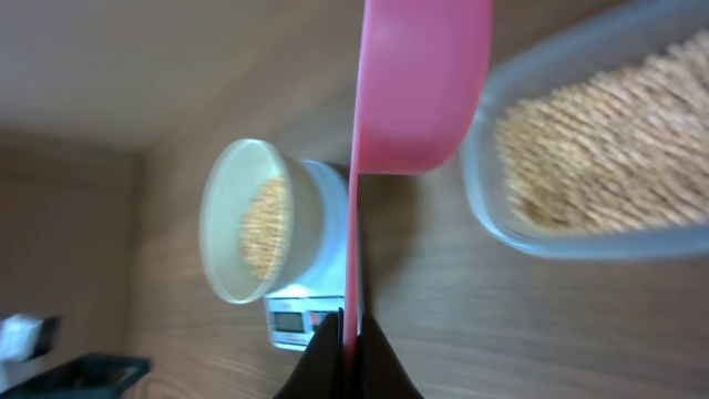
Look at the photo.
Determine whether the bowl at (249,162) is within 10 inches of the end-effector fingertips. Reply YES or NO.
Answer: NO.
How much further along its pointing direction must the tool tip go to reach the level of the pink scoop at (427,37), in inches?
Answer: 0.9 inches.
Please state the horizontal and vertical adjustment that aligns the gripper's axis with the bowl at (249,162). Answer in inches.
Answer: Left: 4.6 inches, then down: 2.4 inches.
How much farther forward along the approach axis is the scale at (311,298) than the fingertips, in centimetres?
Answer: 24.7 centimetres.
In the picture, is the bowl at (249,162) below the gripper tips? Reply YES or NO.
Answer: NO.
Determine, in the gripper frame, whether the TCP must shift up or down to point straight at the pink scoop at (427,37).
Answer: Up.
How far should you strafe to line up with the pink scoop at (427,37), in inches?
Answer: Right: 0.7 inches.
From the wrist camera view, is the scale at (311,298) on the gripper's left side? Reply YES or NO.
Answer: YES.
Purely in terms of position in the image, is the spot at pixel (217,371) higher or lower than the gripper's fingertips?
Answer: Lower.
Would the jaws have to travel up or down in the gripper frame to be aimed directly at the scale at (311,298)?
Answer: Down.
